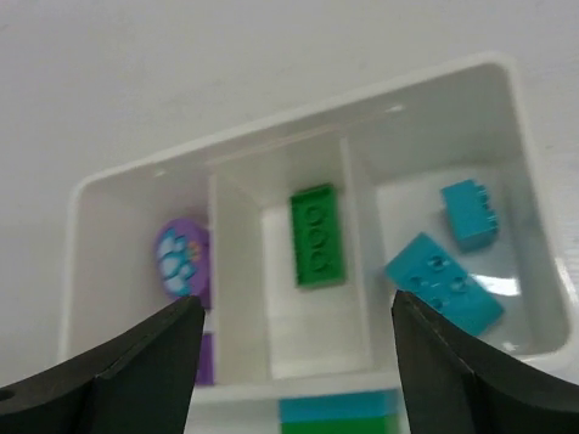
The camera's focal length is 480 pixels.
Which is further off, the spot at (552, 341) or the spot at (219, 383)?
=> the spot at (219, 383)
camera to the spot at (389, 191) distance pls
Spell it out.
=> thirty-one centimetres
How far does the camera sit from the spot at (57, 305)? Spell it out.
=> forty-two centimetres
Tell me which of the spot at (117, 178) and the spot at (470, 133) sits nearer to the lens.
=> the spot at (470, 133)
Report the depth value at the spot at (547, 80). Spell it out.
=> thirty centimetres
Determine the distance from the spot at (117, 178) to the spot at (470, 133). Spell it out.
=> twenty-one centimetres
